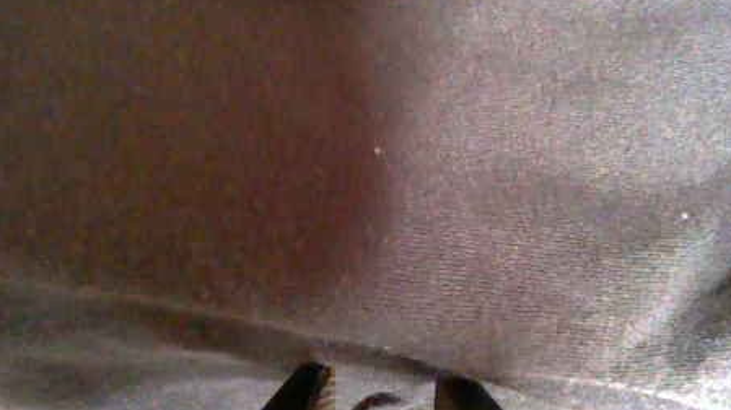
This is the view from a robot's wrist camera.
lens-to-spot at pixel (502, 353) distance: 7.8 cm
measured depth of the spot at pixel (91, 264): 7.2 cm
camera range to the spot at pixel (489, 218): 7.1 cm
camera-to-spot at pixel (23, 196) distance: 6.9 cm
